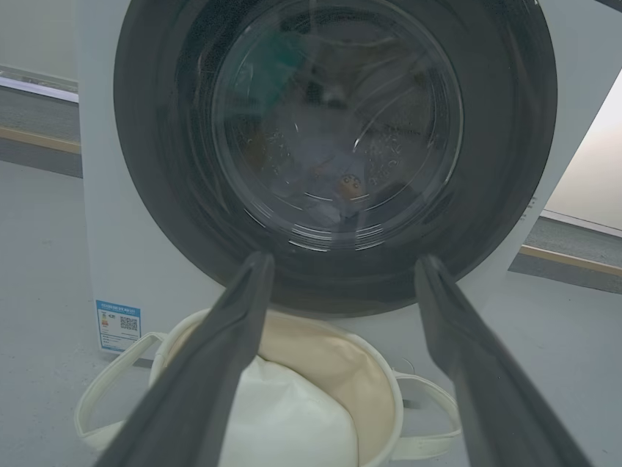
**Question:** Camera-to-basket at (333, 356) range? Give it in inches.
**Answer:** 22.8 in

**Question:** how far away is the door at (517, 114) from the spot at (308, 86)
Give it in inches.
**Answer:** 10.0 in

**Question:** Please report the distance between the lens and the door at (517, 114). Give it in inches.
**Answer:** 14.9 in

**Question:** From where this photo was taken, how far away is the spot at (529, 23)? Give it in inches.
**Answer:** 12.7 in

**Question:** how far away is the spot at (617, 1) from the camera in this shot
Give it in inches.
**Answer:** 13.2 in

